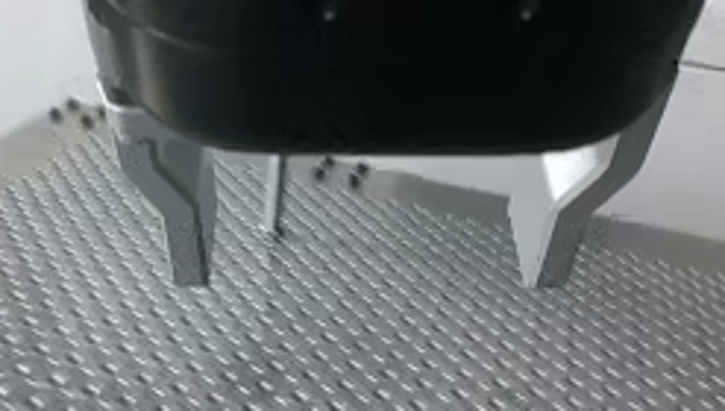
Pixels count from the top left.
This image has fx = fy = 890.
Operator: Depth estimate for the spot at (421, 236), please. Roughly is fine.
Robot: Depth: 65 cm.
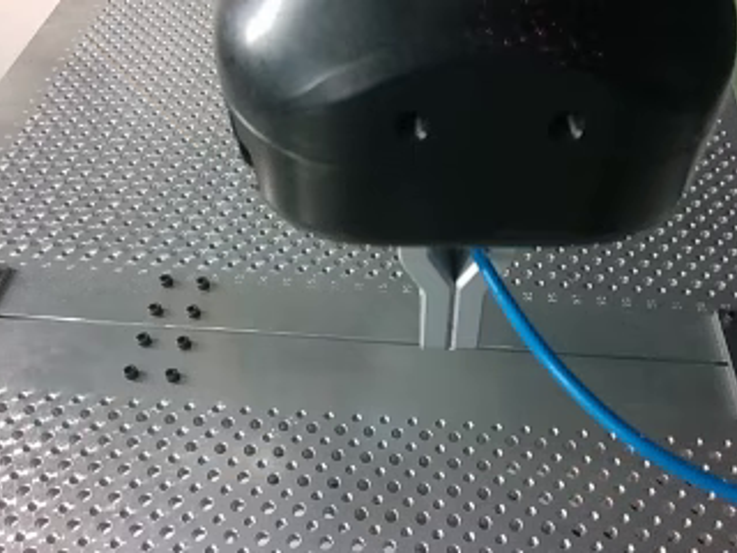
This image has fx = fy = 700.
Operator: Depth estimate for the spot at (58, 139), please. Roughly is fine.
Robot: Depth: 71 cm.
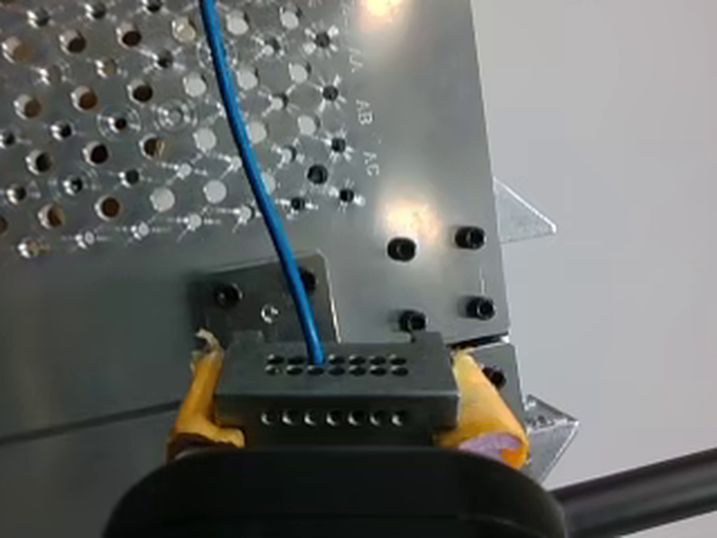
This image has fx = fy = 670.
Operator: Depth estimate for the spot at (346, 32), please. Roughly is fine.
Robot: Depth: 26 cm.
